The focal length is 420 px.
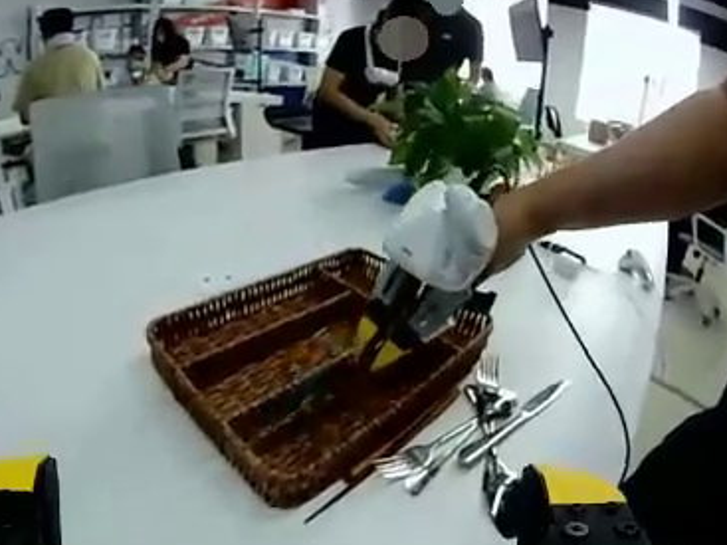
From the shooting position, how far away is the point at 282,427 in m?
0.374

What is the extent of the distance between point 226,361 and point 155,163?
980mm

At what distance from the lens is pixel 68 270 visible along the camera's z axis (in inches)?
21.63

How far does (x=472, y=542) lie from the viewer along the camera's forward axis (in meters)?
0.299

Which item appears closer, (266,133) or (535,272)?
(535,272)

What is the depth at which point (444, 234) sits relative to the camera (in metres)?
0.292

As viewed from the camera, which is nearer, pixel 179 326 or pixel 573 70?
pixel 179 326

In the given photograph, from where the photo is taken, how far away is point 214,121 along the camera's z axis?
2739mm

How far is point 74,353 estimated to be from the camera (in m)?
0.397

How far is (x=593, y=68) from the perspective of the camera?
4.227 meters

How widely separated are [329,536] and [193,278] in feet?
1.436

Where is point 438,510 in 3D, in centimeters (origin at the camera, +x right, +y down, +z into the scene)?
(7.5, 21.0, 32.6)

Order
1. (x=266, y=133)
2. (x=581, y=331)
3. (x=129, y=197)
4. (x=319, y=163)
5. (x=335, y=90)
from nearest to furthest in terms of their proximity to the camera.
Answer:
(x=581, y=331) < (x=129, y=197) < (x=319, y=163) < (x=335, y=90) < (x=266, y=133)

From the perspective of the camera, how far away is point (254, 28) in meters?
3.652

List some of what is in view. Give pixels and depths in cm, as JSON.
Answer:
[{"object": "tray", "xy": [232, 353], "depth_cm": 42.4}, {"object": "potted plant", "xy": [470, 129], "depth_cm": 80.9}, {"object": "loose cutlery", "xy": [478, 431], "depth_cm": 41.4}]

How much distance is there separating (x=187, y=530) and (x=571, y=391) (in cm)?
46.7

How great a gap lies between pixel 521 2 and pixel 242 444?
2385 millimetres

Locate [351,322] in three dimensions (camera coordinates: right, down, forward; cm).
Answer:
(-1.5, 6.5, 54.4)
